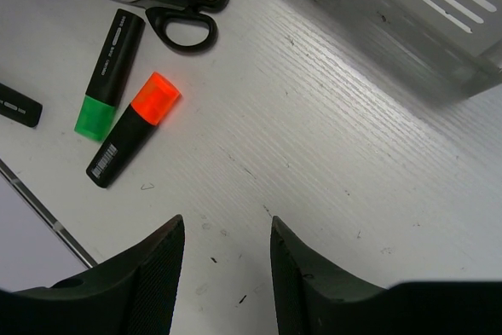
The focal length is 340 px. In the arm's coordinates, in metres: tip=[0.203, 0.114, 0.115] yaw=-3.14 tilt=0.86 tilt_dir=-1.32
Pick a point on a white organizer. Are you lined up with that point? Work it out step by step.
White organizer: at (428, 20)
Where the gripper would land if it went straight down: (270, 200)
Gap right in the image ~ 0.096 m
Gap up in the image ~ 0.111 m
Image right, in the arm's axes = (cos(yaw), sin(yaw)) = (cos(-3.14), sin(-3.14)) = (-1.000, -0.002)
Image up, in the arm's axes = (-sin(yaw), cos(yaw)) = (0.002, -1.000)
Move = gap right * image right + gap up * image up = 0.096 * (-1.000, -0.002) + 0.111 * (0.002, -1.000) = (-0.096, -0.111) m
New position = tip + move = (0.203, 0.114) + (-0.096, -0.111) = (0.107, 0.003) m
Length of the move = sqrt((-0.096)**2 + (-0.111)**2) = 0.147 m
Lined up (within 0.02 m)? 0.147 >= 0.02, so no
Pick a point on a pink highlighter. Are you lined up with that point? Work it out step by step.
Pink highlighter: at (2, 96)
Where the gripper would land if it went straight down: (270, 200)
Gap right in the image ~ -0.243 m
Gap up in the image ~ 0.085 m
Image right, in the arm's axes = (cos(yaw), sin(yaw)) = (cos(-3.14), sin(-3.14)) = (-1.000, -0.002)
Image up, in the arm's axes = (-sin(yaw), cos(yaw)) = (0.002, -1.000)
Move = gap right * image right + gap up * image up = -0.243 * (-1.000, -0.002) + 0.085 * (0.002, -1.000) = (0.243, -0.085) m
New position = tip + move = (0.203, 0.114) + (0.243, -0.085) = (0.446, 0.029) m
Length of the move = sqrt(0.243**2 + (-0.085)**2) = 0.257 m
Lined up (within 0.02 m)? 0.257 >= 0.02, so no
